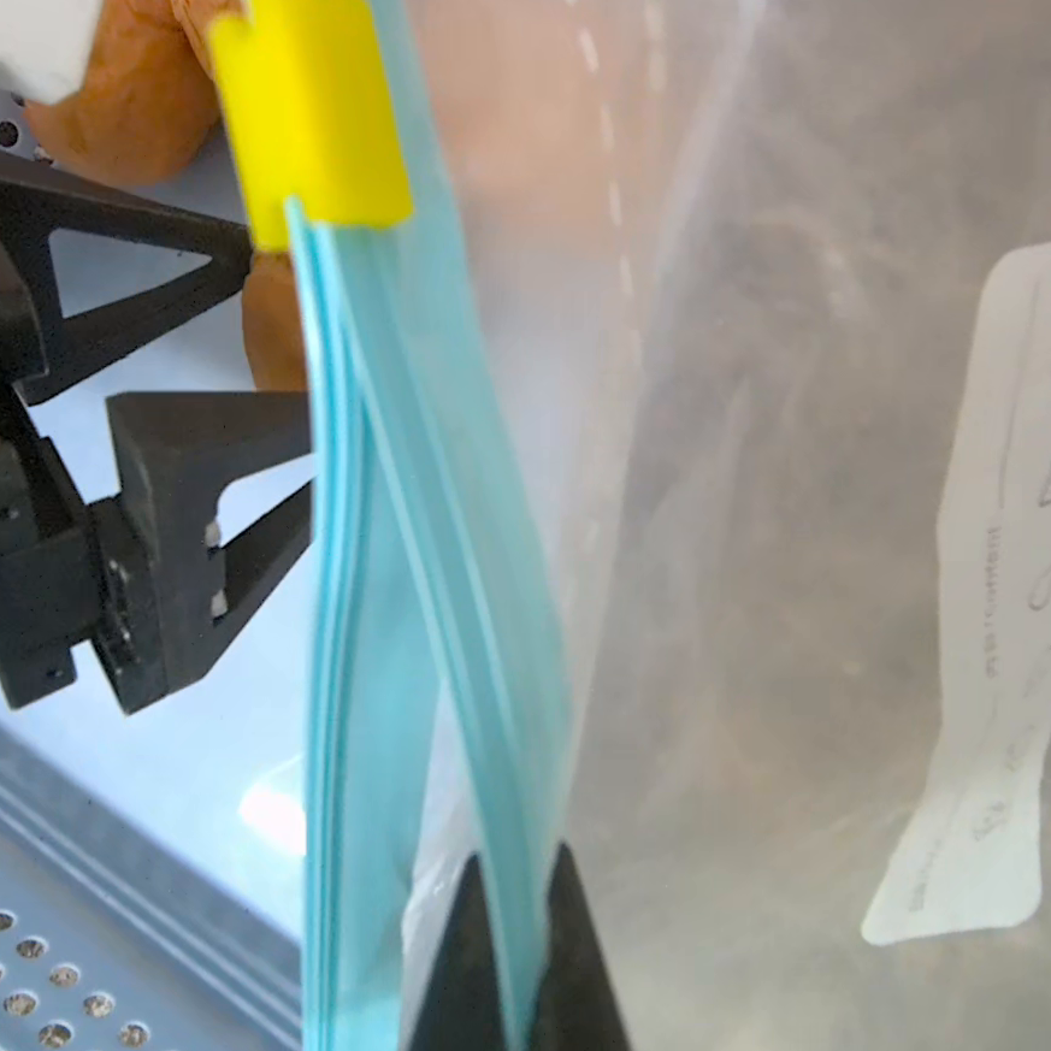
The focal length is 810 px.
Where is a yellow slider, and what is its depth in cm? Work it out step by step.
Position in the image: (308, 100)
Opposite edges: (228, 128), (388, 88)
Size in the image = sqrt((388 - 228)**2 + (128 - 88)**2) = 165 px
Actual size ~ 1.5 cm
Distance from the camera = focal length * actual size / size in the image = 810 * 1.5 / 165 = 7.4 cm
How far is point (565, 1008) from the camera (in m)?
0.07
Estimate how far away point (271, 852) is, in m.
0.26
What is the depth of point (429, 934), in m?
0.09
